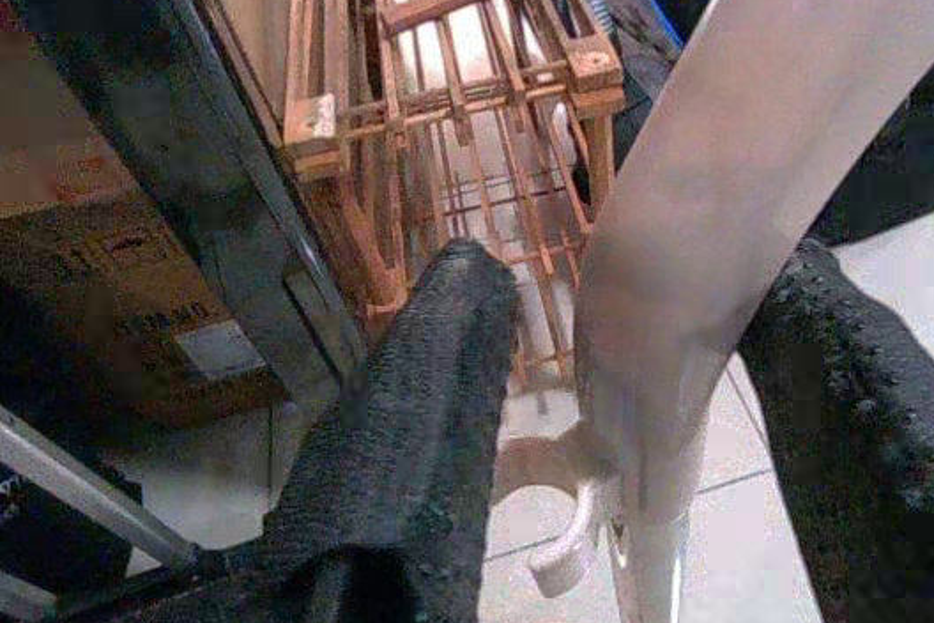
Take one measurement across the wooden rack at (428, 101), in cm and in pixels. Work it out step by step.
True size ≈ 24.3 cm
Edge pixels: (287, 93), (612, 112)
Apparent size = √((612 - 287)² + (112 - 93)²) = 326 px
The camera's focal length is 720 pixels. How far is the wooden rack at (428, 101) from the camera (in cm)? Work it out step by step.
Distance from the camera = focal length × true size / apparent size = 720 × 24.3 / 326 = 53.7 cm
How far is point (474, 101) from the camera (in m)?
0.548
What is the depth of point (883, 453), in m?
0.062
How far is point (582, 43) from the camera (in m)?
0.563
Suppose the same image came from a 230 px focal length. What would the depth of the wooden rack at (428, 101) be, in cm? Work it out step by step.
Distance from the camera = focal length × true size / apparent size = 230 × 24.3 / 326 = 17.1 cm
